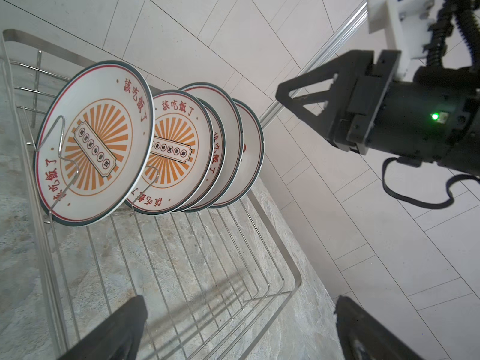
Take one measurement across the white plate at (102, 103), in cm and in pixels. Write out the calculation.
Physical size ~ 18.0 cm
Edge pixels: (66, 224), (121, 61)
Apparent size = sqrt((121 - 66)**2 + (224 - 61)**2) = 172 px
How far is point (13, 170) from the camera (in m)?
0.247
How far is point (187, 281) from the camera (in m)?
0.323
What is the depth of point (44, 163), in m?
0.250
